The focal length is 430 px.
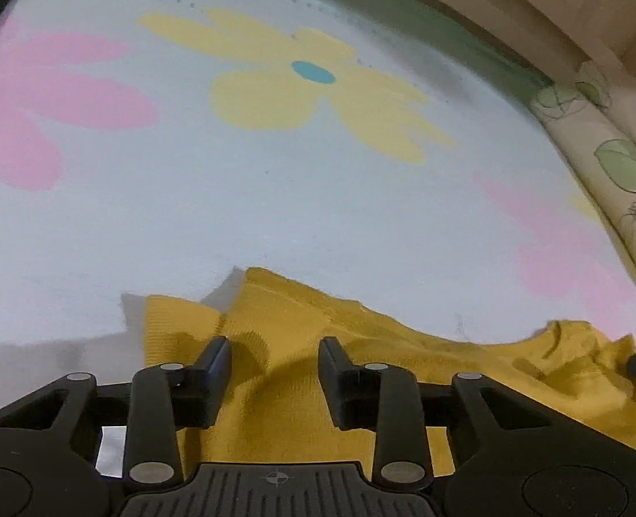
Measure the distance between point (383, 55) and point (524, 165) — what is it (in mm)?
242

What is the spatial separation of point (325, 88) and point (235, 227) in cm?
21.8

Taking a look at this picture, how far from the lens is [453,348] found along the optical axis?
0.233m

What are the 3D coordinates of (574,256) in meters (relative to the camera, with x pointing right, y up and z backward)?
(0.300, 0.003, -0.434)

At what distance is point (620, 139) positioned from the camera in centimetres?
58.7

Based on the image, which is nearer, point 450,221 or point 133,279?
point 133,279

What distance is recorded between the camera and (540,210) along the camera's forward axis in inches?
18.08

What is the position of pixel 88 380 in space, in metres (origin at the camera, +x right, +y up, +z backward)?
(-0.054, -0.029, -0.088)

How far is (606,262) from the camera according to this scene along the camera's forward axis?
485 mm

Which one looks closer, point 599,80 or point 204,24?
point 204,24

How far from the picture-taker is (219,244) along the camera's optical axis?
0.726 feet

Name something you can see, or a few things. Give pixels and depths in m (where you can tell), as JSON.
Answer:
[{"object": "yellow knit garment", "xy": [310, 372]}, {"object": "pale blue flowered bedspread", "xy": [224, 212], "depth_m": 0.237}]

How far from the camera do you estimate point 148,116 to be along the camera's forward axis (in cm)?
25.7

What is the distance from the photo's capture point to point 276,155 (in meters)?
0.290

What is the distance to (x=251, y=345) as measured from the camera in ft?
0.580

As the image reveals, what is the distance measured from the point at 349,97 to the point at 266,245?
229 millimetres

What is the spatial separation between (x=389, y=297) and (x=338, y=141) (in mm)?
145

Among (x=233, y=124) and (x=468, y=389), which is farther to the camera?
(x=233, y=124)
